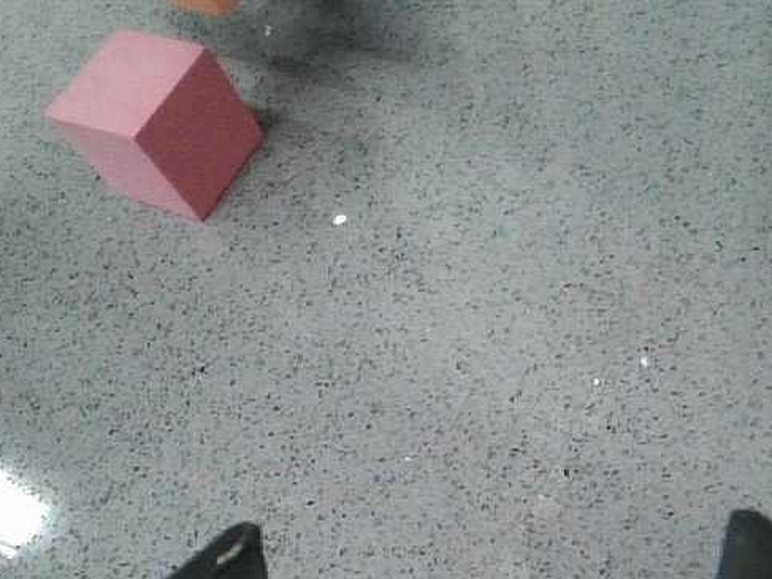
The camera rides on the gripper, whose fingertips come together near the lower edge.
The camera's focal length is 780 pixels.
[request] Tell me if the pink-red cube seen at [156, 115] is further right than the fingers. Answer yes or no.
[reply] No
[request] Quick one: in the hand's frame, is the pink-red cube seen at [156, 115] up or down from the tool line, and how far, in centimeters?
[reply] Up: 5.1 centimeters
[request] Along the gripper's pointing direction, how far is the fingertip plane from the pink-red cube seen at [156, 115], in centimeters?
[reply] 27.0 centimeters
